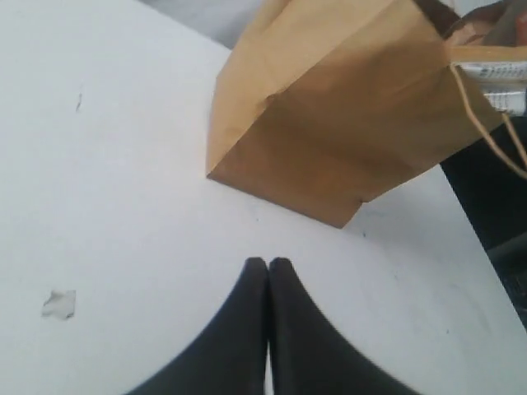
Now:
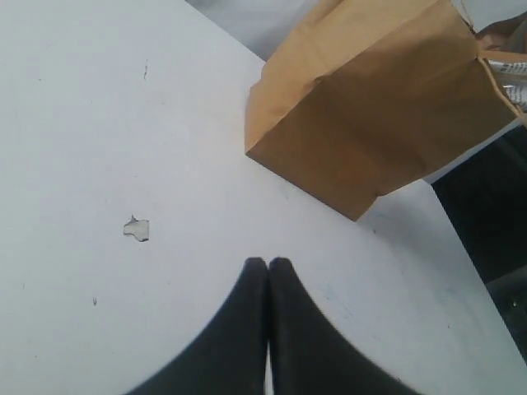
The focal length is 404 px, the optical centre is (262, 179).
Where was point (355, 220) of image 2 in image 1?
[341, 228]
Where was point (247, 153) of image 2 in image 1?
[208, 176]
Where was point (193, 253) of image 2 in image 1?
[129, 320]
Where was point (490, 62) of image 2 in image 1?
[465, 68]
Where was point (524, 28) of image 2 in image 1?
[512, 12]
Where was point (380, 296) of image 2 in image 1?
[364, 315]
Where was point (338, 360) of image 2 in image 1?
on the gripper
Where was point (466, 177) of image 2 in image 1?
hidden
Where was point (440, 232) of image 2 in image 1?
[449, 215]
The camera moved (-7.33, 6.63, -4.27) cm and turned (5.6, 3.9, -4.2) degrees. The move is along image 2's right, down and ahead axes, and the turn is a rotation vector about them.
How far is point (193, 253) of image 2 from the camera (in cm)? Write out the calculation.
In image 1: (129, 320)
Lens distortion: small
Corrected for the turn = (129, 320) rotated by (-5.6, -3.9, 4.2) degrees = (79, 358)
Parallax in x = 79 − 193 = -114 px
Pixels from centre = 79 − 262 = -183 px
Depth = (focal length × move right − pixels from centre × move ahead) ÷ parallax = (404 × (-7.33) − (-183) × (-4.27)) ÷ (-114) = (-2961.32 − 781.41) ÷ (-114) = -3742.73 ÷ (-114) = 32.8 cm
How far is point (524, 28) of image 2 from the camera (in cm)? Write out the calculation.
In image 1: (512, 12)
Lens distortion: small
Corrected for the turn = (512, 12) rotated by (-5.6, -3.9, 4.2) degrees = (478, 78)
Parallax in y = 78 − 28 = 50 px
Pixels from centre = 78 − 179 = -101 px
Depth = (focal length × move down − pixels from centre × move ahead) ÷ parallax = (404 × 6.63 − (-101) × (-4.27)) ÷ 50 = (2678.52 − 431.27) ÷ 50 = 2247.25 ÷ 50 = 44.9 cm
